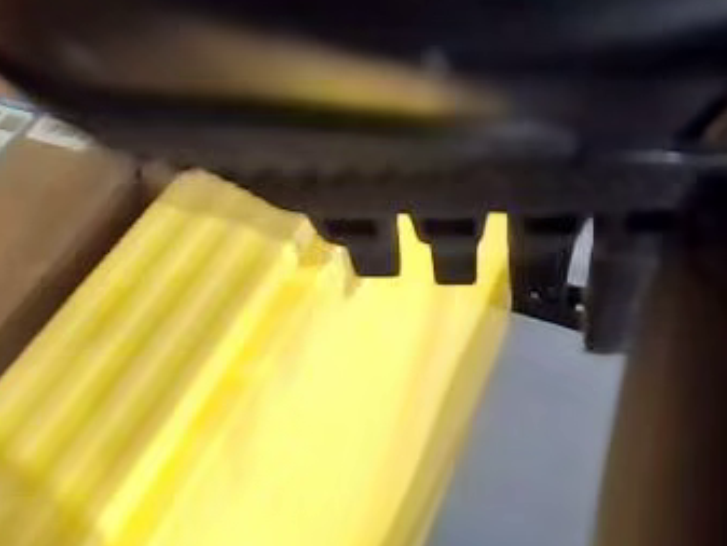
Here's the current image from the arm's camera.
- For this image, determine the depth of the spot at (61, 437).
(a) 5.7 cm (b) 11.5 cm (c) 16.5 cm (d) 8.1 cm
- c
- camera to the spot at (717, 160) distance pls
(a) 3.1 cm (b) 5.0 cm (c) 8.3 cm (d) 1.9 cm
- b
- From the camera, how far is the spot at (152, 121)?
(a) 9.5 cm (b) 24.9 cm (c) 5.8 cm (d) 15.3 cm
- c
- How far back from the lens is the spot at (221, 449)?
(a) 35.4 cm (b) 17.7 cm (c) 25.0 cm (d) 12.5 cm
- b
